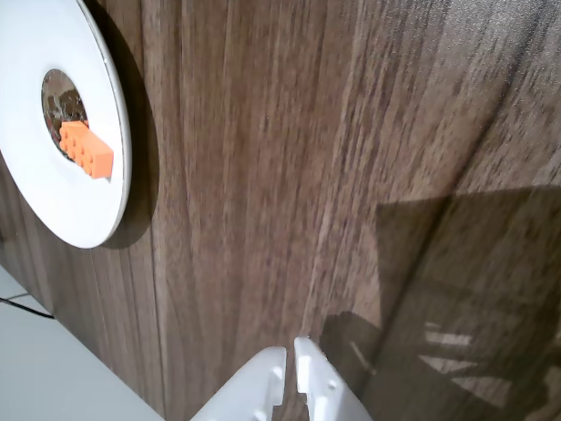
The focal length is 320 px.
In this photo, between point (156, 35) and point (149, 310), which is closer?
point (156, 35)

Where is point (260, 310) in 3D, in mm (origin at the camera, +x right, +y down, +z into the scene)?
(-10, 53, 164)

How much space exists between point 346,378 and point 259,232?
0.079 m

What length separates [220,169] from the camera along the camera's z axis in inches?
6.07

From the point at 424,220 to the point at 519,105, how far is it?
0.131ft

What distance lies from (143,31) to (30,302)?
42.1cm

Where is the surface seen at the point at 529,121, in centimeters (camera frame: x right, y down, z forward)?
(6.6, -2.3, 9.1)

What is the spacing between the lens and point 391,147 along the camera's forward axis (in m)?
0.111

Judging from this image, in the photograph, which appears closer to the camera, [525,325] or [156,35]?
[525,325]

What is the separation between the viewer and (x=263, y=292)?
0.525ft

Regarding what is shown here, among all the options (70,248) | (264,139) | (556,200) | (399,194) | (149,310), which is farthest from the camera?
(70,248)

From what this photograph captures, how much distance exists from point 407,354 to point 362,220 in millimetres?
57

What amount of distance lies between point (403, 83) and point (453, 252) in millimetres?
57

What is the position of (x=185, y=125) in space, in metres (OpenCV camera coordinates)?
(-0.048, -0.043, 0.159)

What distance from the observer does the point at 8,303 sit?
0.396m

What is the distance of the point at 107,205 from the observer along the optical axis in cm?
19.0

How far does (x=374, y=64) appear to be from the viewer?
0.108m

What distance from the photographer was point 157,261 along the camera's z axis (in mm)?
206

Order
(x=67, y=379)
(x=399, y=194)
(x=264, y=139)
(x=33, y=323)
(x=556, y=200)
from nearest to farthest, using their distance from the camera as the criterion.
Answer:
1. (x=556, y=200)
2. (x=399, y=194)
3. (x=264, y=139)
4. (x=67, y=379)
5. (x=33, y=323)

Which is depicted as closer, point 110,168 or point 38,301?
point 110,168

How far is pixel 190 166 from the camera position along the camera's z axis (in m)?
0.165

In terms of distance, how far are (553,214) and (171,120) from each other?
0.157 metres

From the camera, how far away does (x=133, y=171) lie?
0.633ft
